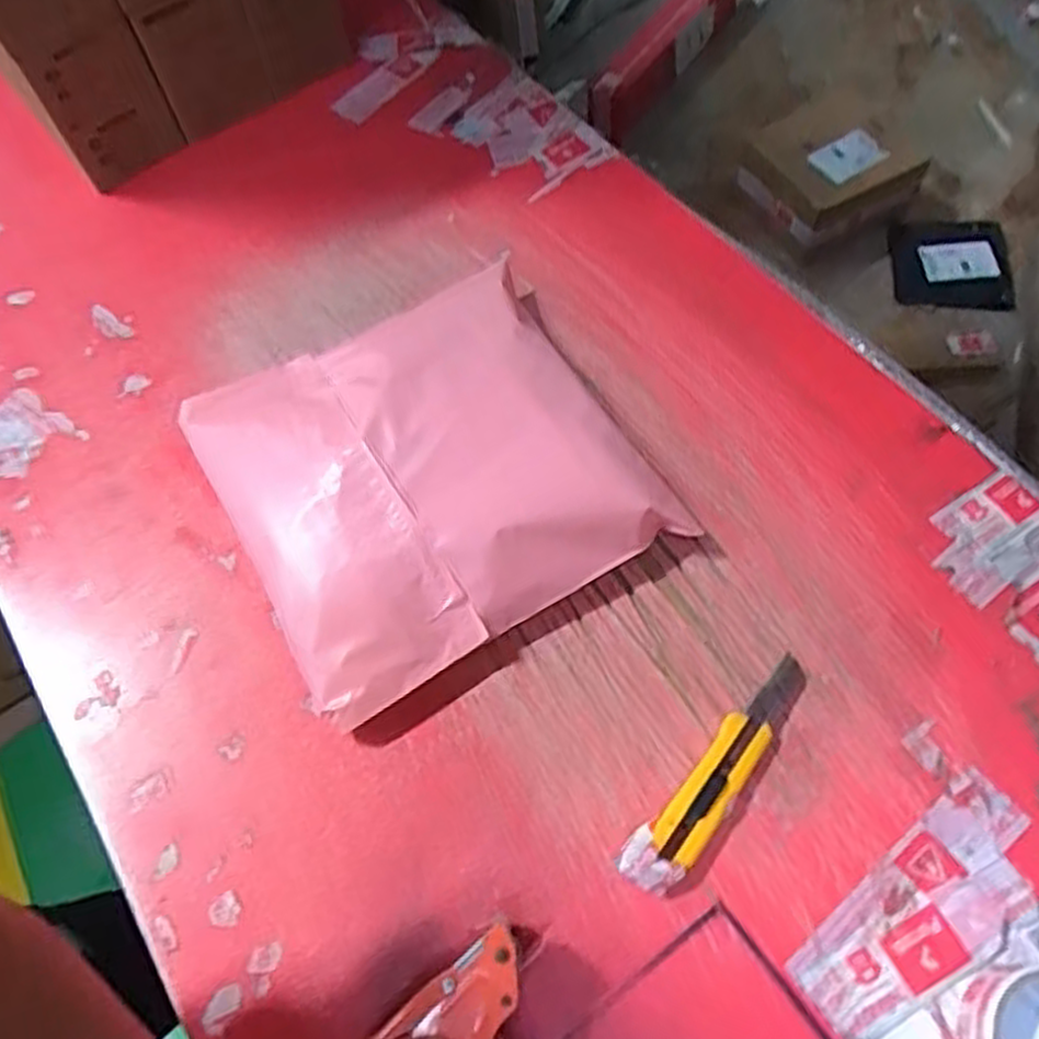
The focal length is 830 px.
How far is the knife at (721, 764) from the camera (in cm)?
55.3
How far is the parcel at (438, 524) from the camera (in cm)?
65.6
